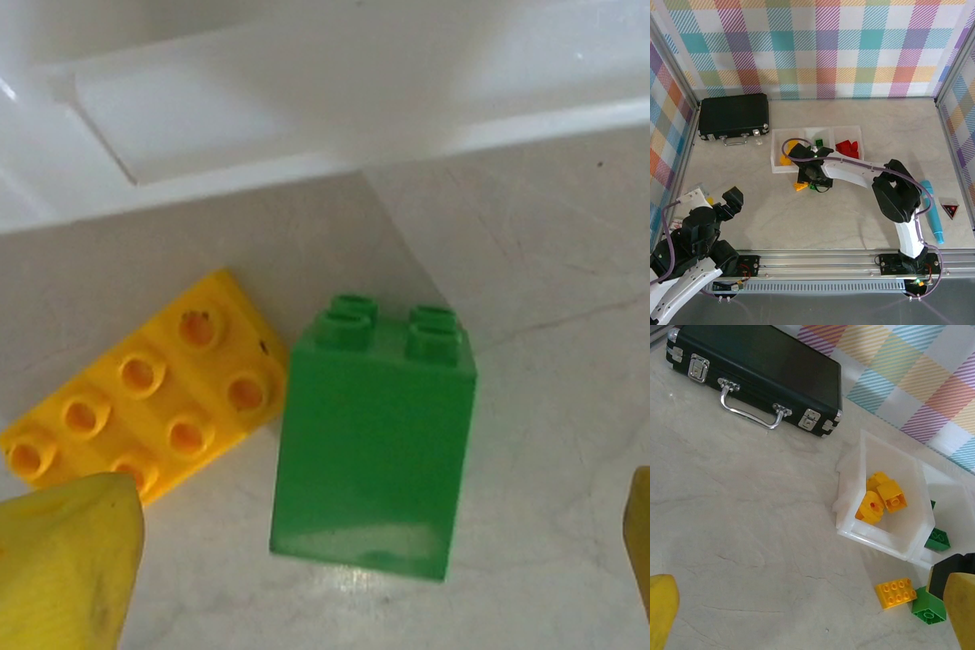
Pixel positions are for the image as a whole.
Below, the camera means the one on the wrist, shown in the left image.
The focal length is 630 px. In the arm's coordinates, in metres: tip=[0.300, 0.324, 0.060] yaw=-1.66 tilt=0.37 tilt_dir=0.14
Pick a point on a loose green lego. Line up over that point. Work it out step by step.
Loose green lego: at (376, 442)
Going straight down, the gripper lands at: (388, 468)
Offset right in the image ~ -0.001 m
Offset up in the image ~ 0.005 m
Image right, in the arm's axes = (cos(yaw), sin(yaw)) = (cos(-1.66), sin(-1.66)) = (-0.089, -0.996)
Image up, in the arm's axes = (-sin(yaw), cos(yaw)) = (0.996, -0.089)
Move = offset right * image right + offset up * image up = -0.001 * (-0.089, -0.996) + 0.005 * (0.996, -0.089) = (0.005, 0.001) m
New position = tip + move = (0.300, 0.324) + (0.005, 0.001) = (0.305, 0.325) m
Length of the move = sqrt(0.005**2 + 0.001**2) = 0.005 m
Lined up to begin with (within 0.02 m)? 0.005 < 0.02, so yes
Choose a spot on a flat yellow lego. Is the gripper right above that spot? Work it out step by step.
Flat yellow lego: at (148, 400)
Going straight down, the gripper lands at: (388, 468)
Offset right in the image ~ -0.052 m
Offset up in the image ~ 0.004 m
Image right, in the arm's axes = (cos(yaw), sin(yaw)) = (cos(-1.66), sin(-1.66)) = (-0.089, -0.996)
Image up, in the arm's axes = (-sin(yaw), cos(yaw)) = (0.996, -0.089)
Move = offset right * image right + offset up * image up = -0.052 * (-0.089, -0.996) + 0.004 * (0.996, -0.089) = (0.009, 0.051) m
New position = tip + move = (0.300, 0.324) + (0.009, 0.051) = (0.309, 0.375) m
Length of the move = sqrt(0.009**2 + 0.051**2) = 0.052 m
Lined up (within 0.02 m)? 0.052 >= 0.02, so no
